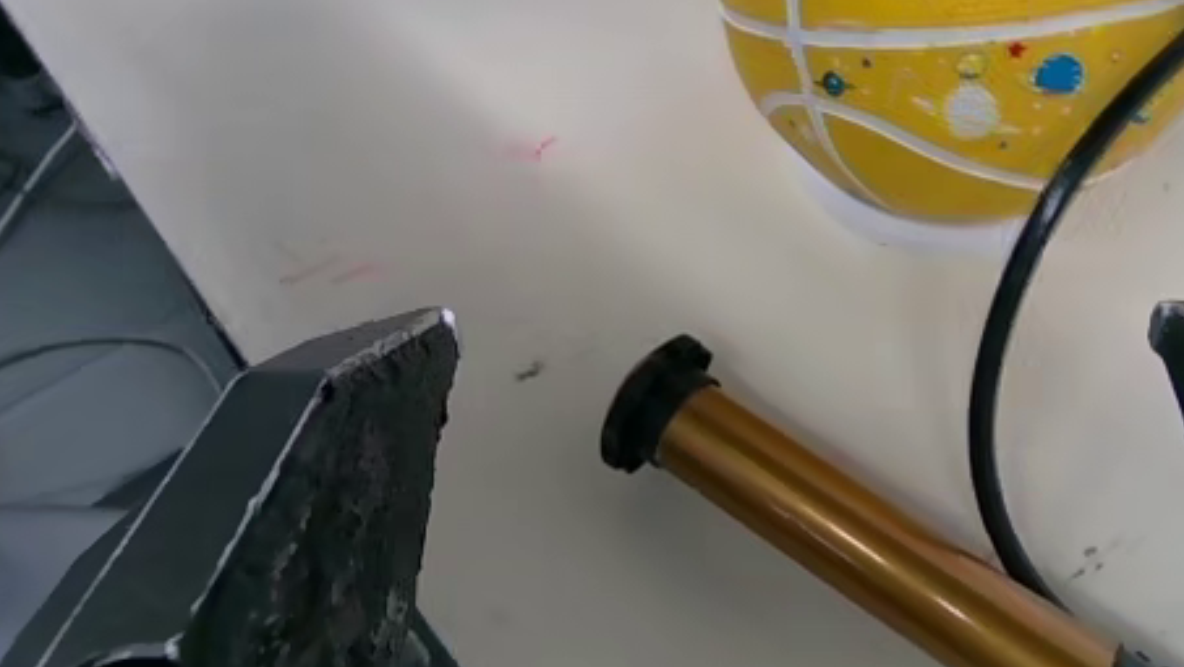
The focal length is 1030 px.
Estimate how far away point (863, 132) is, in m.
0.322
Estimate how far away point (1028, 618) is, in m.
0.250
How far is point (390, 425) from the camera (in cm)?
8.3
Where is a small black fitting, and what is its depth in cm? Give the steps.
Pixel: (670, 375)
Edge pixels: (604, 457), (701, 348)
Size in the image = √((701 − 604)² + (457 − 348)²) = 146 px
Real size ≈ 4.3 cm
Depth = focal length × real size / size in the image = 1030 × 4.3 / 146 = 30.3 cm
